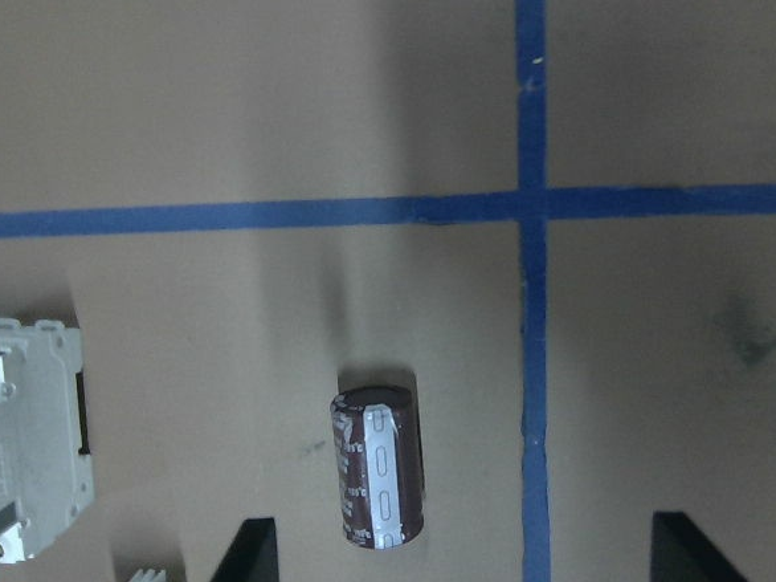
The Euclidean distance from the gripper fingertips to the capacitor @ (378, 467) is 2.1 in.
